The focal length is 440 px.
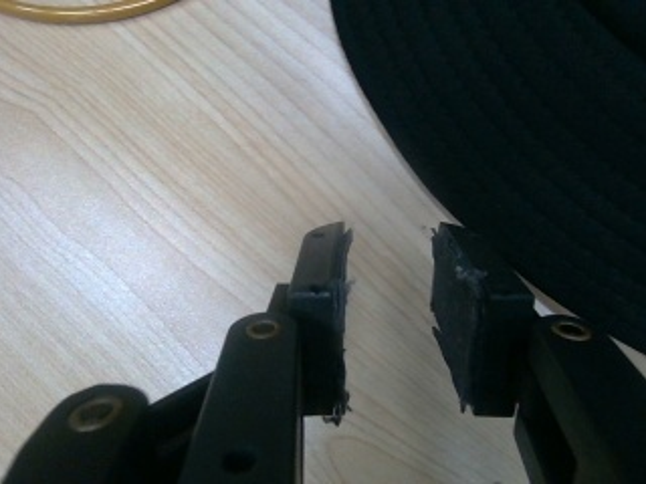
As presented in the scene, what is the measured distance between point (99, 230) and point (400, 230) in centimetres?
10.5

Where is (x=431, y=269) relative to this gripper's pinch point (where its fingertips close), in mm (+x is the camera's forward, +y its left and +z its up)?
(39, -23, -3)

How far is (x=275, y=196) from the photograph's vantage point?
0.514ft

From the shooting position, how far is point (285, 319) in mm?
75

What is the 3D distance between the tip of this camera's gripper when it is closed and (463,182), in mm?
56

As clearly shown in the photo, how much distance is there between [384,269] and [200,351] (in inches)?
2.68

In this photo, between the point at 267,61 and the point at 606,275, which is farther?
the point at 267,61

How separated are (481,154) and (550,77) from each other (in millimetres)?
31

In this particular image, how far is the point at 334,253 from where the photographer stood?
9.0 centimetres

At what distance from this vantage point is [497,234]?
147mm

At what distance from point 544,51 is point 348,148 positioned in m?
0.07

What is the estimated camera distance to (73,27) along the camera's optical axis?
0.551 feet

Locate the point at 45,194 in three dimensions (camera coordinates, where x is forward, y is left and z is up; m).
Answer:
(0.160, 0.098, 0.017)

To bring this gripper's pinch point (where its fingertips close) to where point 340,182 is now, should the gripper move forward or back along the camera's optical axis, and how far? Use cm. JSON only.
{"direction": "forward", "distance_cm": 4.5}

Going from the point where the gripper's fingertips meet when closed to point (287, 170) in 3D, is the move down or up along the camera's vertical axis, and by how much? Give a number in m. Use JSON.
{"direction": "up", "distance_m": 0.032}

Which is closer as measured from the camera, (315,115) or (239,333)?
(239,333)

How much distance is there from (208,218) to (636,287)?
0.15 meters

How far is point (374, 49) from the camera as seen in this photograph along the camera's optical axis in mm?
157

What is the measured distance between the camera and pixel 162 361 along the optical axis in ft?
0.49

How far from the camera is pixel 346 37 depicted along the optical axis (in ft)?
0.53

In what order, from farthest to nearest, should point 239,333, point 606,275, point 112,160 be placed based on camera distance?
point 112,160 > point 606,275 > point 239,333

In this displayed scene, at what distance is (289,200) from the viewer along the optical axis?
0.512ft

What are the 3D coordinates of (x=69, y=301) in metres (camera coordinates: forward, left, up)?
(0.154, 0.086, -0.020)

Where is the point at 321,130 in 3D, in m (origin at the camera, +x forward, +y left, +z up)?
(0.159, 0.000, 0.041)

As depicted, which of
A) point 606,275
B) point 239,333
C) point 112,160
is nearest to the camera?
point 239,333

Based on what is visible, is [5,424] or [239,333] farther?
[5,424]

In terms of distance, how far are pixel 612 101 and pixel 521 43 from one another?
0.03 metres
